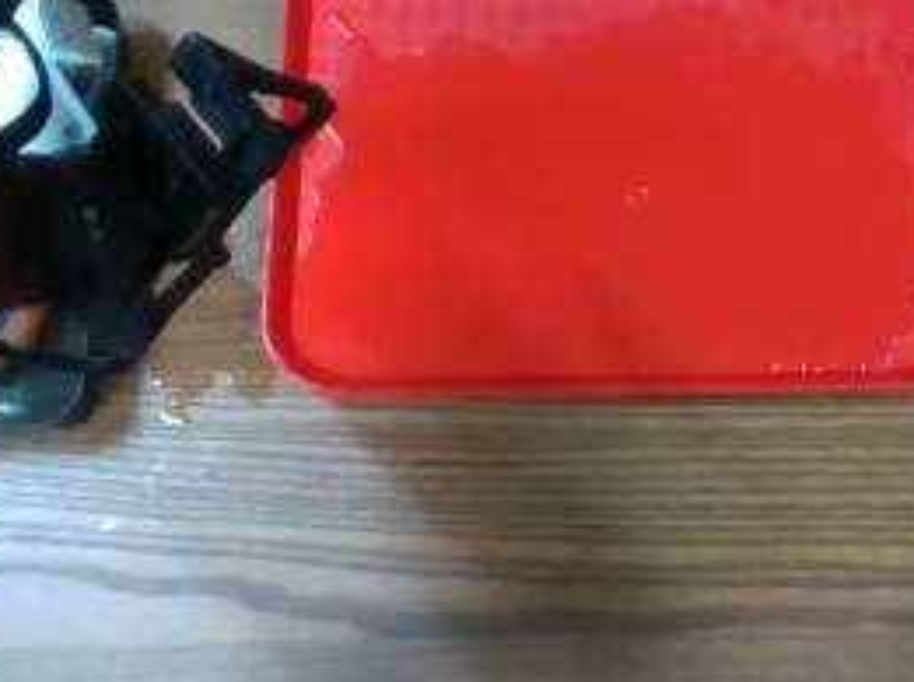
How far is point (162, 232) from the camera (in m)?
0.646
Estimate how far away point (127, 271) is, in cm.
64.2
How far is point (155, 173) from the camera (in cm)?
64.1
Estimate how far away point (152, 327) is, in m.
0.705
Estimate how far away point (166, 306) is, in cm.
71.7
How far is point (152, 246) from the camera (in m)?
0.645
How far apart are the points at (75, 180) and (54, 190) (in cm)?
1.2
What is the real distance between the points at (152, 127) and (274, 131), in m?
0.048
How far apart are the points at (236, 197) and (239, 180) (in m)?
0.008
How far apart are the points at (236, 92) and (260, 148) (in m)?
0.026
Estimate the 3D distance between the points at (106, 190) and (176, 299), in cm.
10.9
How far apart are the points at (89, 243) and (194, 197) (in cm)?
4.4
